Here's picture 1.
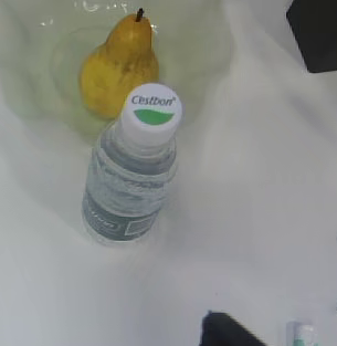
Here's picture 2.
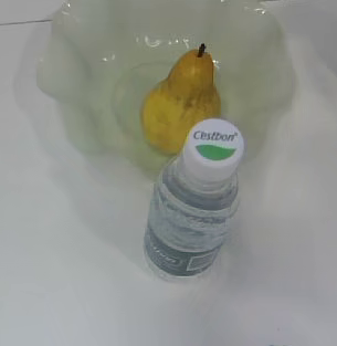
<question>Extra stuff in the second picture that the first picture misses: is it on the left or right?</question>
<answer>left</answer>
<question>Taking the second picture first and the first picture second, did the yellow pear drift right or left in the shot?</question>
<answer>left</answer>
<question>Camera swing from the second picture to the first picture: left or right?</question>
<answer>right</answer>
